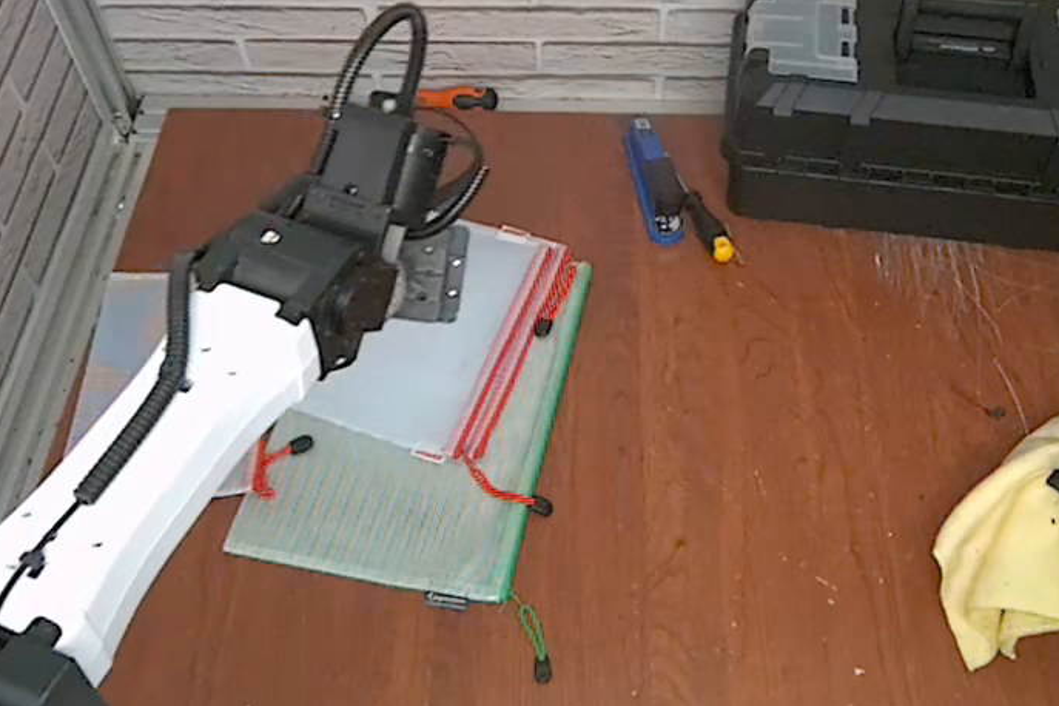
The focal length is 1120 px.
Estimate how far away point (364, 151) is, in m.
0.617
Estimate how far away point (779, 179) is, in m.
1.042
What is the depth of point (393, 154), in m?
0.616
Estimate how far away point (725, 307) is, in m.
1.068
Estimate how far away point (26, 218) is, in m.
1.089
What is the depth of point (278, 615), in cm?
87.8
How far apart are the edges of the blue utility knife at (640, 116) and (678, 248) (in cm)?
14.4
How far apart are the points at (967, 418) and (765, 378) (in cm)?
18.1
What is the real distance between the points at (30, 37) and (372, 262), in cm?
69.5
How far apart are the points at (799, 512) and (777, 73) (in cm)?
38.8
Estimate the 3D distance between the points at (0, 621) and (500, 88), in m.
0.884
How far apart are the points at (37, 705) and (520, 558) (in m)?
0.538
